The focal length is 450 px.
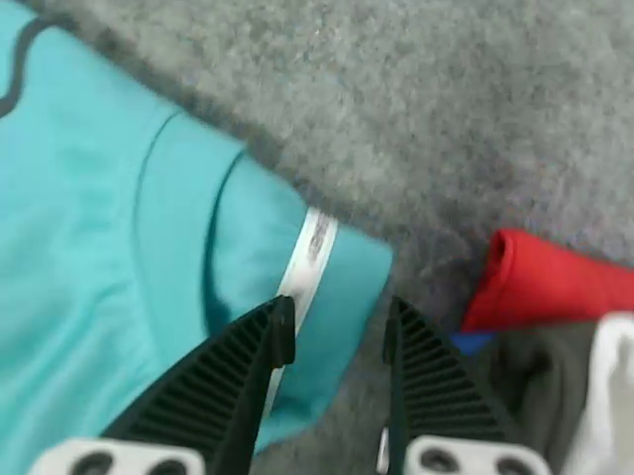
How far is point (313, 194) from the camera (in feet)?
0.504

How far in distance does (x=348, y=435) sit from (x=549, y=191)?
4.72 inches

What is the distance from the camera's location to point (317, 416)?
0.480 ft

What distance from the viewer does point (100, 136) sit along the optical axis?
0.417 ft

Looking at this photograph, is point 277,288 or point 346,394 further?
point 346,394

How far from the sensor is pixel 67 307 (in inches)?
5.18

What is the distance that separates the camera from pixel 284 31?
0.148 meters

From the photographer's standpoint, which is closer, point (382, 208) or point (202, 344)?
point (202, 344)

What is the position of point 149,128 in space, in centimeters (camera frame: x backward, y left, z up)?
(-12.7, 5.0, 3.1)

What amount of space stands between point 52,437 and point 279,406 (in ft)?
0.223

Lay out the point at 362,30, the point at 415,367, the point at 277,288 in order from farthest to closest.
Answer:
the point at 362,30 → the point at 277,288 → the point at 415,367

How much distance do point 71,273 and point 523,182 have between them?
15.8 cm

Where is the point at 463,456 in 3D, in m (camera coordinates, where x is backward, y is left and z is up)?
(-0.074, -0.023, -0.036)

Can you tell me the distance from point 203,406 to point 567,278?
0.399 ft

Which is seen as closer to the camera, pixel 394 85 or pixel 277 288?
pixel 277 288

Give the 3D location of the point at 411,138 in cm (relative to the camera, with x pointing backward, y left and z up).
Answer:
(-16.0, -3.0, 3.6)

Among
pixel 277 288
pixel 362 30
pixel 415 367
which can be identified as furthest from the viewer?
pixel 362 30

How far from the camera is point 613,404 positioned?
0.348 feet

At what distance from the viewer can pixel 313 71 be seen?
0.495 feet

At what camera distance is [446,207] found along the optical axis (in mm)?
165

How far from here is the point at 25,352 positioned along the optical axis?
0.428ft

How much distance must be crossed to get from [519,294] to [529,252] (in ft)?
0.047

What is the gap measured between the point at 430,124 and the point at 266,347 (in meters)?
0.099
